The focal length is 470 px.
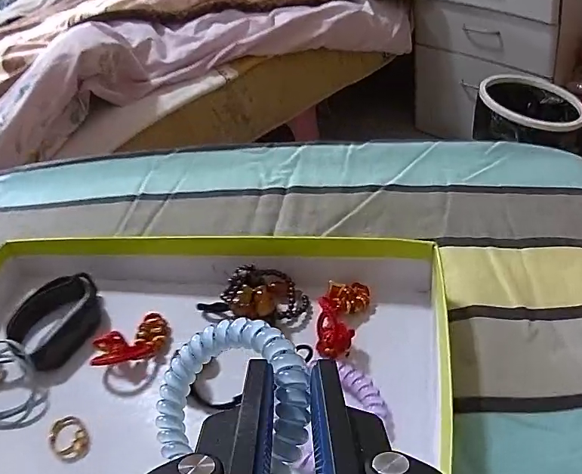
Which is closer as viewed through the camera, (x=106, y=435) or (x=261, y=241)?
(x=106, y=435)

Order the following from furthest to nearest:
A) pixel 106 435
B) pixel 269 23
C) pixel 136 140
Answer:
pixel 269 23 > pixel 136 140 > pixel 106 435

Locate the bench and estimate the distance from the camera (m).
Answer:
(518, 205), 0.275 m

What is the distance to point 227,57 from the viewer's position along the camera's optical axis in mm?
847

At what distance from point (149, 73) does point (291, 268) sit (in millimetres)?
680

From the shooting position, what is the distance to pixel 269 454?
0.089 m

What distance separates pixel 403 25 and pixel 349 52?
0.171 m

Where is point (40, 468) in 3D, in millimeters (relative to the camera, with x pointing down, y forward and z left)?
(112, 184, 124)

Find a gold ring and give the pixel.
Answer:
[67, 438]

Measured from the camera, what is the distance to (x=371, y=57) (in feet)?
3.482

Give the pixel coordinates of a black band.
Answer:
[52, 317]

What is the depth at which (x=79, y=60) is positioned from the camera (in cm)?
64.9

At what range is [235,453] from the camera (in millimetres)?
81

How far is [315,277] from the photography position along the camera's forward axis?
243 millimetres

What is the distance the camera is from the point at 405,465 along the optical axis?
7.6 cm

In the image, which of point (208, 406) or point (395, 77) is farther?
point (395, 77)

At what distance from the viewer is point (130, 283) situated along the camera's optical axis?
10.68 inches

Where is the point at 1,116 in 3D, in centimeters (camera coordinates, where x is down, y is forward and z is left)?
(-18.9, 59.3, 44.0)

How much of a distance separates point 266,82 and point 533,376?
826 mm

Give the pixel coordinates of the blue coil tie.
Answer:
(207, 379)

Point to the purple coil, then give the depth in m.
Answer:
(362, 385), 0.195 m

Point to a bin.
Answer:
[528,115]

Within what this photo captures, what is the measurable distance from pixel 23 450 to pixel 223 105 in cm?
75.9
